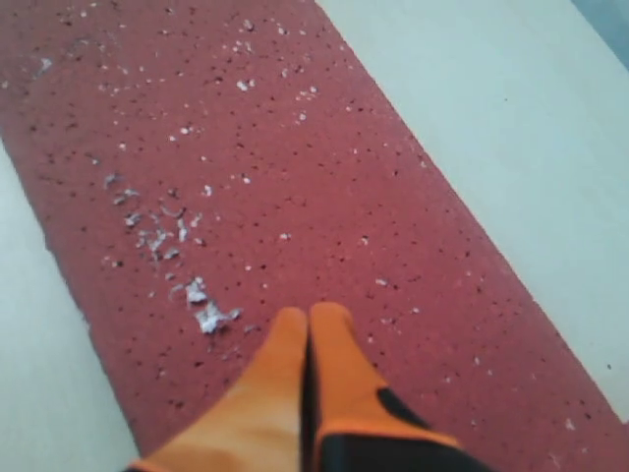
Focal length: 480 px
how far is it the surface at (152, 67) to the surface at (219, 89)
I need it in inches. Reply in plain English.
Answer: The distance is about 0.9 inches.
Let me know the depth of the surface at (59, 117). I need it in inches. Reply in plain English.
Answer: That's 5.9 inches.
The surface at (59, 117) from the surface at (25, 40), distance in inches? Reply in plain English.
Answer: I get 1.2 inches.
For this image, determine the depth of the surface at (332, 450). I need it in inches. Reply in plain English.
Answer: Depth: 2.5 inches.
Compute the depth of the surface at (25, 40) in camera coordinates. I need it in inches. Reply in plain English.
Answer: The camera is 6.2 inches from the surface at (25, 40).
